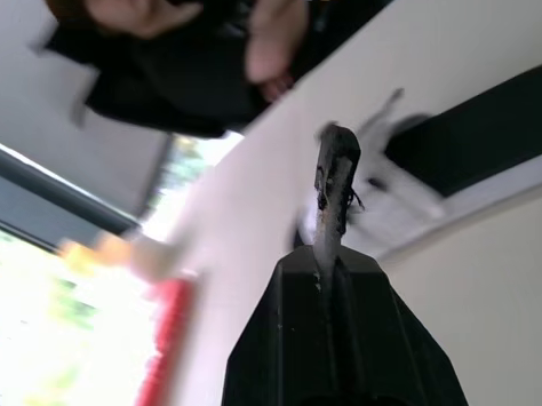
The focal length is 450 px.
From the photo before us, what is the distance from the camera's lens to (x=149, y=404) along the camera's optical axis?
1.284ft

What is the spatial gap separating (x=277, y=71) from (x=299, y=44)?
80 mm

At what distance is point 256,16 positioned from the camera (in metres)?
0.923

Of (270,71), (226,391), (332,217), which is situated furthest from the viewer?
(270,71)

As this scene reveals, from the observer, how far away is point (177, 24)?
952 mm

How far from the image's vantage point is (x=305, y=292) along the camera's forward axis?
0.072m

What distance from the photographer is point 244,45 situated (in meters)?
0.910

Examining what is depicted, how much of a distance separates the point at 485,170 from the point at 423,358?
8.01 inches

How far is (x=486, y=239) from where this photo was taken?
0.762 ft

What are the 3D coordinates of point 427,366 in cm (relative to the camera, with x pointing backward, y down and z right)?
(-6.3, 2.3, 2.2)

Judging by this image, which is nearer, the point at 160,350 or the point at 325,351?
the point at 325,351

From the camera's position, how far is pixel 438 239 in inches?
9.51

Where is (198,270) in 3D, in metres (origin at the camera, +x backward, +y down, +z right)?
(-0.483, 0.073, -0.078)

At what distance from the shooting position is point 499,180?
231mm

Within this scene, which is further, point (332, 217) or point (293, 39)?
point (293, 39)

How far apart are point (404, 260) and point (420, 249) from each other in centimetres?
1.1

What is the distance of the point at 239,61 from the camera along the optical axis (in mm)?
905

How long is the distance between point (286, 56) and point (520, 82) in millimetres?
691

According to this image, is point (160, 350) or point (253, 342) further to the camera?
point (160, 350)

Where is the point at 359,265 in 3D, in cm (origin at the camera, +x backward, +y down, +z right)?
(-7.9, 1.1, 1.6)

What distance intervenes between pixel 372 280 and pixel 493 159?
0.200m

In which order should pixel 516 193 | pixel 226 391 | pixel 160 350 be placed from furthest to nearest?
pixel 160 350, pixel 516 193, pixel 226 391

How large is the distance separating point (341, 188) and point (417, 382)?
1.51 inches
